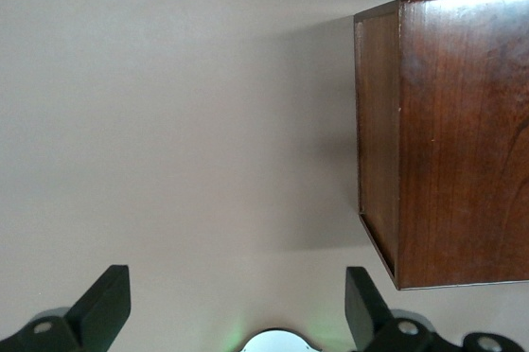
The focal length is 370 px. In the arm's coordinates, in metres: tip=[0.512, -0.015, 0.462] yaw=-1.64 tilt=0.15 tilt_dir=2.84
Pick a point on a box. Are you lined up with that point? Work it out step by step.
Box: pixel (469, 144)
Spot straight below the gripper: (262, 120)
Offset right in the image: about 0.236 m
Offset up in the image: about 0.003 m
Image right, in the arm's axes = (cos(yaw), sin(yaw)) = (cos(-1.64), sin(-1.64)) = (-0.069, -0.998)
Image up, in the arm's axes = (-sin(yaw), cos(yaw)) = (0.998, -0.069)
Move = offset right * image right + offset up * image up = 0.236 * (-0.069, -0.998) + 0.003 * (0.998, -0.069) = (-0.013, -0.236) m
New position = tip + move = (0.512, -0.015) + (-0.013, -0.236) = (0.499, -0.251) m
Distance to move = sqrt((-0.013)^2 + (-0.236)^2) = 0.236 m
Lined up (within 0.02 m)? 0.236 >= 0.02, so no
